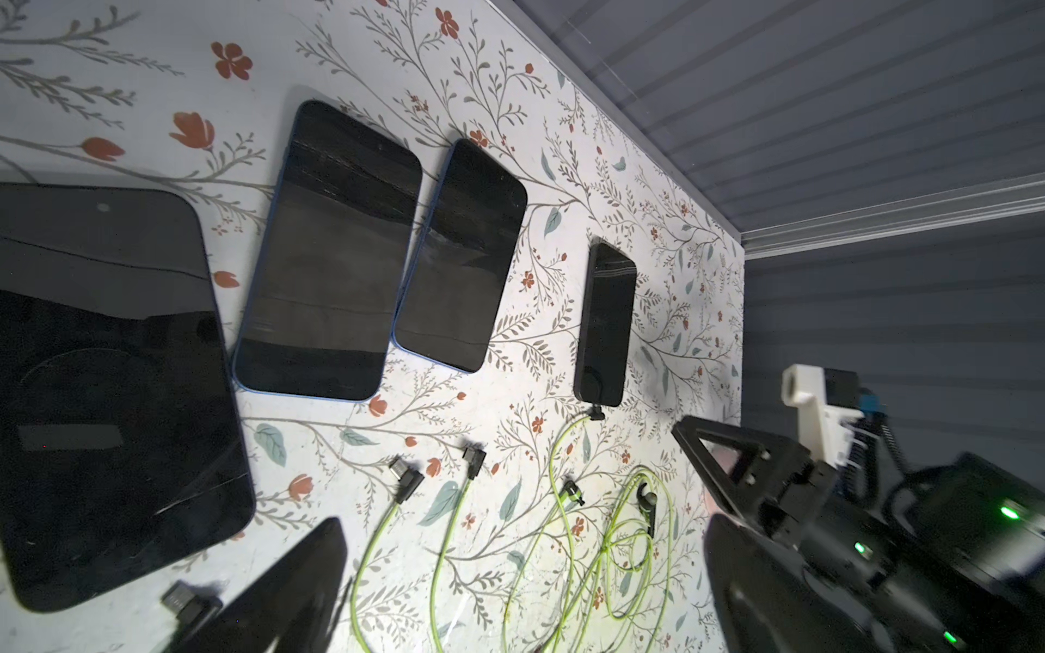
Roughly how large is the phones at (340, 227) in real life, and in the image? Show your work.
Physical size ≈ 14.5 cm
Edges: (301, 395), (364, 126)
Size in pixels = √((364 - 301)² + (395 - 126)²) = 276 px
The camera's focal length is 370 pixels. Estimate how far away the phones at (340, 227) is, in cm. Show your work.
Depth = focal length · physical size / size in pixels = 370 · 14.5 / 276 = 19.4 cm
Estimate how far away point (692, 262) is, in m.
0.514
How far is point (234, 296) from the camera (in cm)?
17.7
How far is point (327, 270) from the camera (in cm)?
19.7
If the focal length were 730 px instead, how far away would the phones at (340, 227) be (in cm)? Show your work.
Depth = focal length · physical size / size in pixels = 730 · 14.5 / 276 = 38.4 cm
